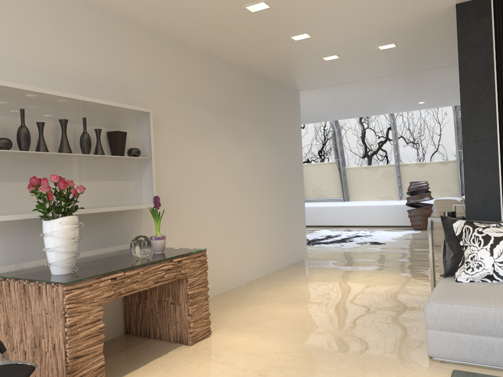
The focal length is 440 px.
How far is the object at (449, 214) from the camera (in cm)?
437.8
